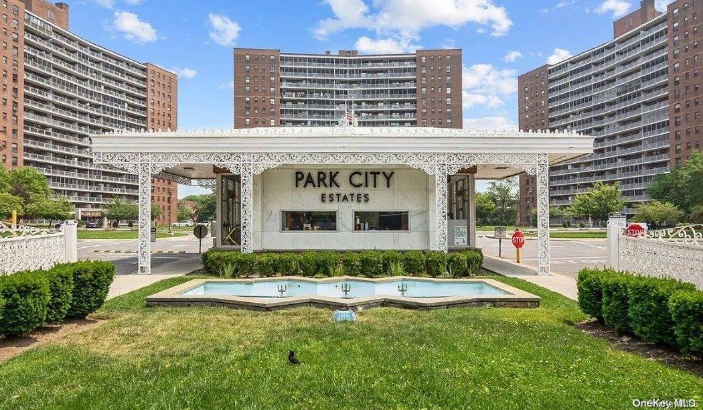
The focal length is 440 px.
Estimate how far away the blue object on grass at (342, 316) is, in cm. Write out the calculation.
Opposite edges: (332, 316), (356, 315)
Real size: about 40.3 cm
Apparent size = sqrt((356 - 332)^2 + (316 - 315)^2) = 24 px
Depth = focal length * real size / apparent size = 440 * 40.3 / 24 = 738.8 cm
